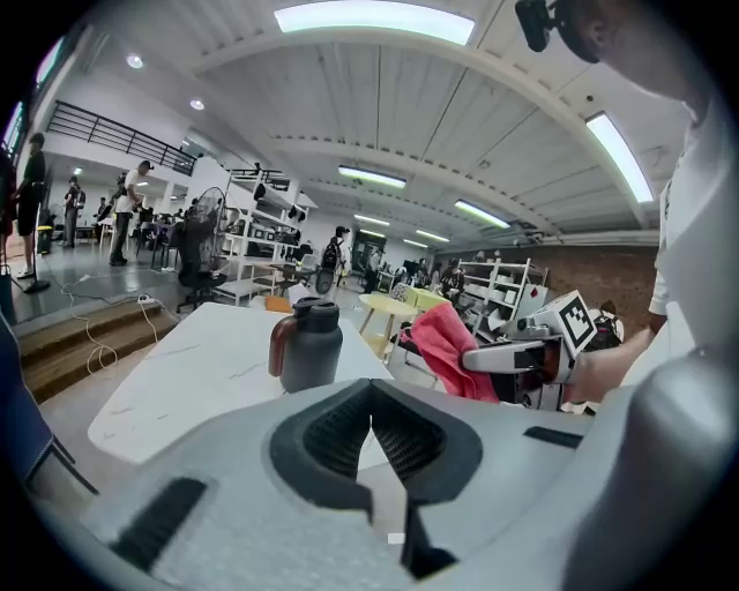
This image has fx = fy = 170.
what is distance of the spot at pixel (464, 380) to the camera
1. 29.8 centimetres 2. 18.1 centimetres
2
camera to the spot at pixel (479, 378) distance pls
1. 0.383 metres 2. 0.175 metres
2
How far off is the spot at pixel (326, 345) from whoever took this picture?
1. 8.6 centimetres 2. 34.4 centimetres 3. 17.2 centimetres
2
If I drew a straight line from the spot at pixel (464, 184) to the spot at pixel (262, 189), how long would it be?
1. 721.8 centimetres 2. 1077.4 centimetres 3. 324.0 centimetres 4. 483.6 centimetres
3
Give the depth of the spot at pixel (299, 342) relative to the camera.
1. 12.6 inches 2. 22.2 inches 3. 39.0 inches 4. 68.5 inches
1
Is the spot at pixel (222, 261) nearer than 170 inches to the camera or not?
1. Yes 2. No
1
